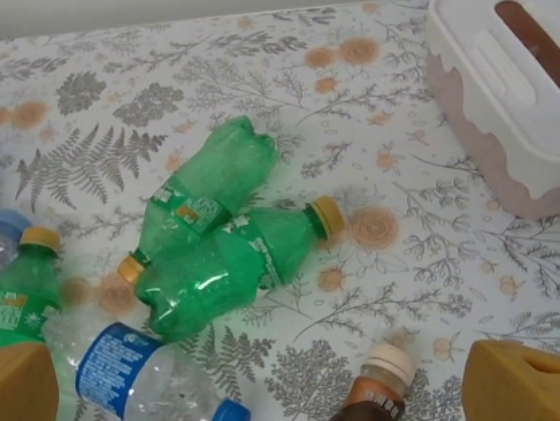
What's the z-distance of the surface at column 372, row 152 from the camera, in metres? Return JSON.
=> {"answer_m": 0.471}
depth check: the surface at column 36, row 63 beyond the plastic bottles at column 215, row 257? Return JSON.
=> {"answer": true}
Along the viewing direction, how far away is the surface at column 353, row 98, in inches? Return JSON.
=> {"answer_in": 19.8}
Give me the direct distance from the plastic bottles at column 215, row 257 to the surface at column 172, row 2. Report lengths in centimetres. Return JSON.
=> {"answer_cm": 39.9}
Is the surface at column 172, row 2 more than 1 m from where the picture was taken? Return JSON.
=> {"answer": false}
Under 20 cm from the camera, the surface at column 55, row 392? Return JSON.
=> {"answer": true}
